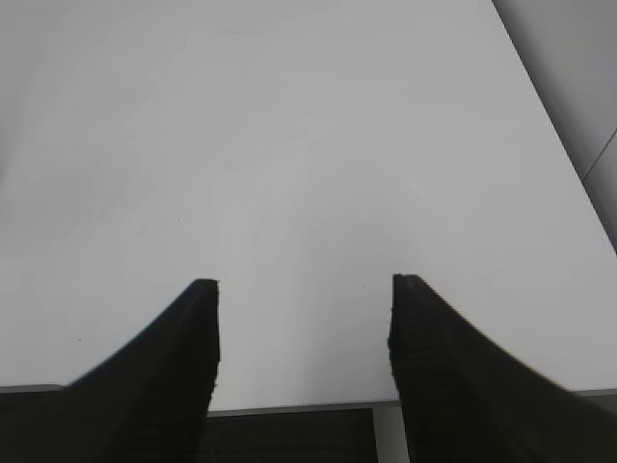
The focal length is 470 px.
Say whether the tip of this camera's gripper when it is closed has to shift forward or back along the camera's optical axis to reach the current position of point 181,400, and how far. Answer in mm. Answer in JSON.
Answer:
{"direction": "back", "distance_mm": 31}

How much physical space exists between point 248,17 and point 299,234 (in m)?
0.320

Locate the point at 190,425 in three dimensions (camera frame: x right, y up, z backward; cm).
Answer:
(-2.4, -4.3, -9.6)

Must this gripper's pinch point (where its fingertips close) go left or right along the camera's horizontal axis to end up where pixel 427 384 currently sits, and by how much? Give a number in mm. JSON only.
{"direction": "right", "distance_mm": 24}

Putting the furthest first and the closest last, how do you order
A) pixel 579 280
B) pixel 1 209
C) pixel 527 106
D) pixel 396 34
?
1. pixel 396 34
2. pixel 527 106
3. pixel 1 209
4. pixel 579 280

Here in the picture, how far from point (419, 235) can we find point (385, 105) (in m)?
0.159

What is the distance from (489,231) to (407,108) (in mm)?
159

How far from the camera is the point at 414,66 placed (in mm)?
522

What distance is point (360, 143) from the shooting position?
0.461 metres

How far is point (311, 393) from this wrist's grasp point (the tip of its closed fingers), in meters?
0.232

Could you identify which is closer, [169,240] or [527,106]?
[169,240]

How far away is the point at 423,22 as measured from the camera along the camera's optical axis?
0.565m

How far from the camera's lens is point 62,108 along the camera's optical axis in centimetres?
50.0

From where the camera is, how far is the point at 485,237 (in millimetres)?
397

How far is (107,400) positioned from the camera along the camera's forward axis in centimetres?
6.9

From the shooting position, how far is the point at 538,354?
342 mm

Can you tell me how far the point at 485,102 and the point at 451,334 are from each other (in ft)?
1.467

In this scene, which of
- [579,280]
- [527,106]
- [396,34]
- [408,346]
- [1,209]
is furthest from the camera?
[396,34]

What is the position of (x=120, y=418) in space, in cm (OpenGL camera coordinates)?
(-2.6, -2.8, -6.5)

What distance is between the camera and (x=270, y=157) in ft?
1.491

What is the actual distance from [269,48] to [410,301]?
1.628 feet

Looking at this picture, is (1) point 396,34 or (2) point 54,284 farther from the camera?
(1) point 396,34

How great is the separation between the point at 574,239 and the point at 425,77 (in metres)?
0.225

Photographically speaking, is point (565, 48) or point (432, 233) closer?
point (432, 233)

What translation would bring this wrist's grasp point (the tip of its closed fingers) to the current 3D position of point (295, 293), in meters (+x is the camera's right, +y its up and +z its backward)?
(-0.011, -0.038, -0.252)

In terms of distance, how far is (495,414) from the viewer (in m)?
0.065

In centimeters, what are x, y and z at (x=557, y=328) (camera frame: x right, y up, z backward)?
(18.2, -8.5, -35.2)
